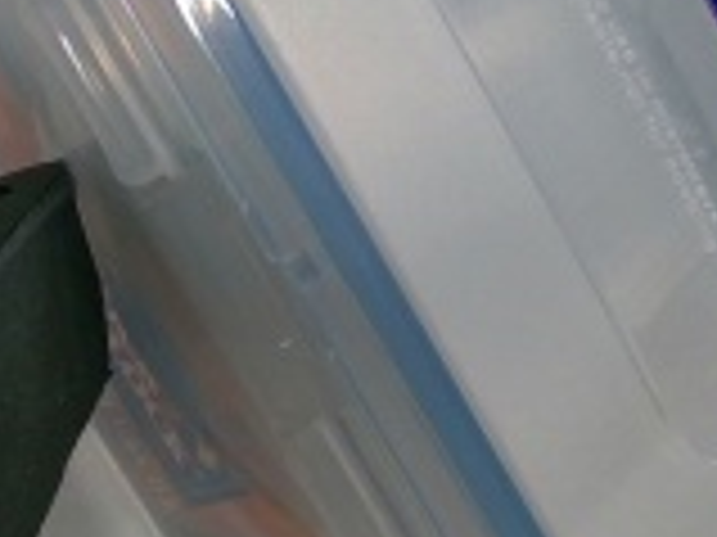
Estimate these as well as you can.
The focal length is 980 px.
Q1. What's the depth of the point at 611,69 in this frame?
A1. around 4.2 inches

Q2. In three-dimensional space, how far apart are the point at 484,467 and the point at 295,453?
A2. around 0.8 inches

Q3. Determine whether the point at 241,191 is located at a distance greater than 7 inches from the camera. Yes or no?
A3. no

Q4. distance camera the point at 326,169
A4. around 3.1 inches

